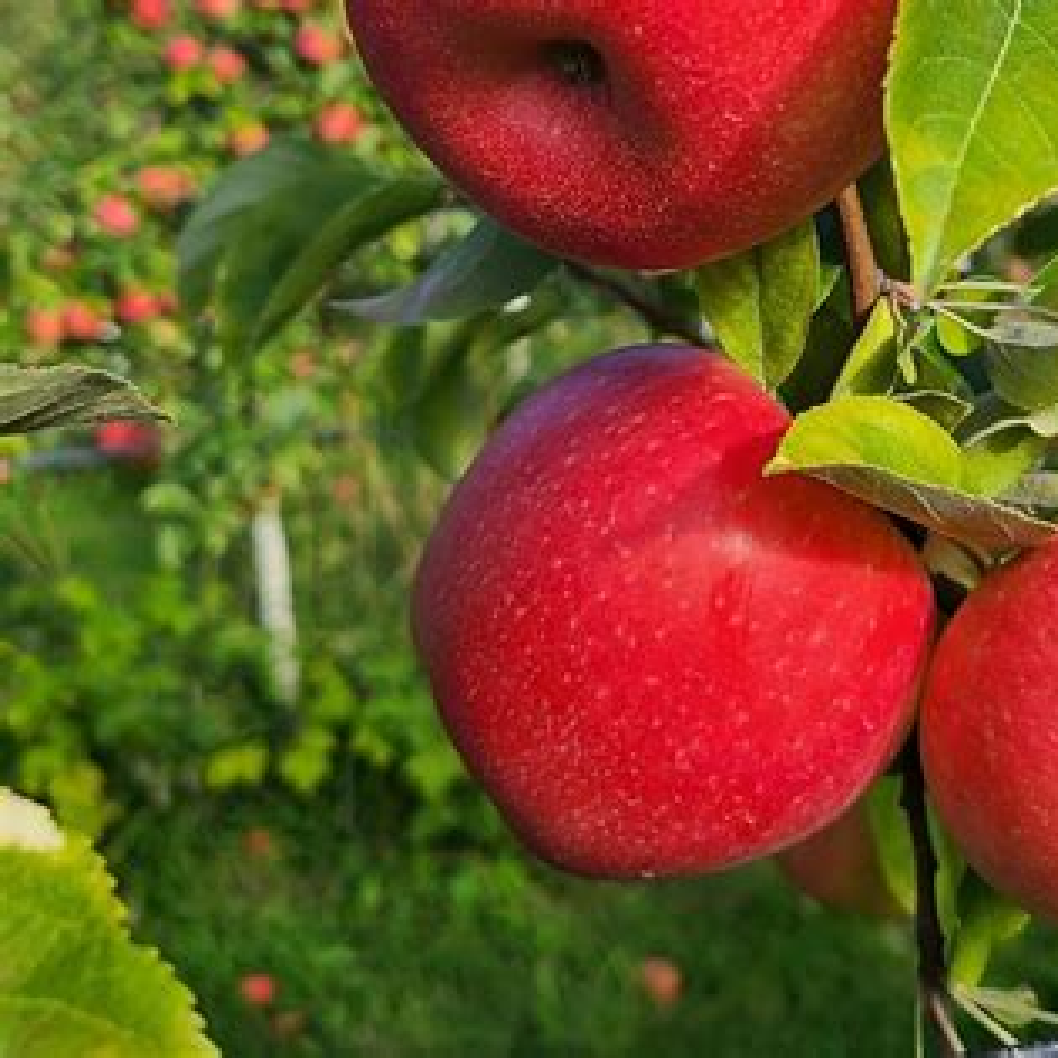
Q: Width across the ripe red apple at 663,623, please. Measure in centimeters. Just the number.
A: 7.9
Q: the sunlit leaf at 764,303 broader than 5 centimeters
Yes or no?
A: no
